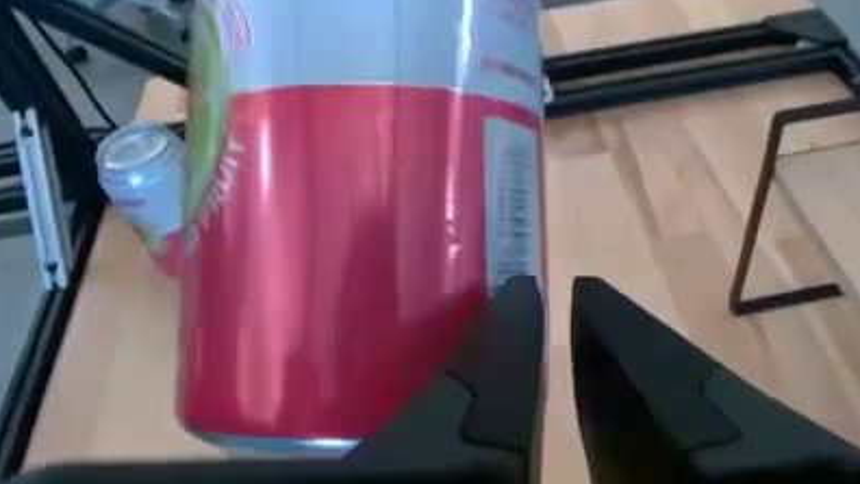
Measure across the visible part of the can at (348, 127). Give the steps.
Actual size ~ 5.7 cm
Edge pixels: (191, 122), (540, 134)
Apparent size = sqrt((540 - 191)**2 + (134 - 122)**2) = 349 px
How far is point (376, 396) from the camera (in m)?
0.101
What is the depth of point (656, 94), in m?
0.687
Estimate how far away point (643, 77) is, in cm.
70.0
